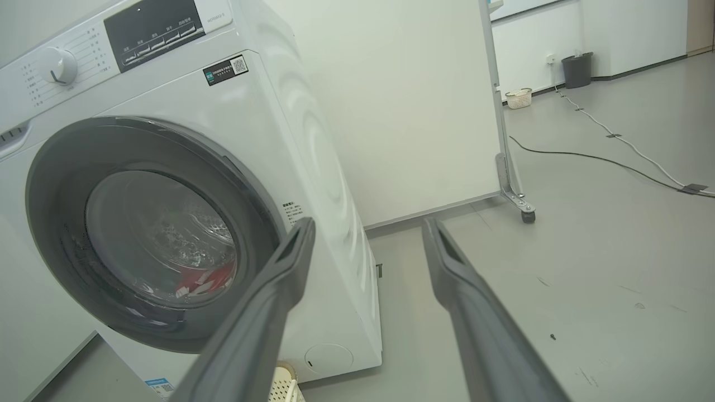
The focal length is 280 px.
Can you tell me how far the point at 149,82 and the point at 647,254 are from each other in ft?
3.66

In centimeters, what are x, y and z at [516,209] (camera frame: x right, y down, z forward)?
(62.6, -4.3, 105.2)

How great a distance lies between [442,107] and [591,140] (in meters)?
1.04

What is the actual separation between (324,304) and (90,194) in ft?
1.54

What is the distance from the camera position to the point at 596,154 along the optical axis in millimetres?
1226

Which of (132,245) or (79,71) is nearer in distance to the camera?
(79,71)

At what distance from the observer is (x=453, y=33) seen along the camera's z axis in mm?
817

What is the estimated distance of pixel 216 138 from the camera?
0.41 m

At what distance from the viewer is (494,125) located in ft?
3.10

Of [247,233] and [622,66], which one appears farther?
[622,66]

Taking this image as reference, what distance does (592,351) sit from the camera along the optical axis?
1.685ft

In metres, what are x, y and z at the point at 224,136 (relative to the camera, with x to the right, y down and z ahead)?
(-0.197, -0.126, 0.408)

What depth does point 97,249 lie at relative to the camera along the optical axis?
515mm

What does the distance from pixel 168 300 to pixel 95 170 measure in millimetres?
282

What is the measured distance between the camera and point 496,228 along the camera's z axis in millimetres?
987

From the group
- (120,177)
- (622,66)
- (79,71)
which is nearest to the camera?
(79,71)

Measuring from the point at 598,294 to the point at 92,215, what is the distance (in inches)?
42.85

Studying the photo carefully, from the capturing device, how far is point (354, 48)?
0.85 m

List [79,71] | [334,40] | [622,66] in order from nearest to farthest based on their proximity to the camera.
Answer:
[79,71], [334,40], [622,66]

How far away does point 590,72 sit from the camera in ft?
7.64

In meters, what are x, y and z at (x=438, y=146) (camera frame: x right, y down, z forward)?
(0.297, -0.267, 0.983)

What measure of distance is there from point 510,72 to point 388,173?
2419 mm
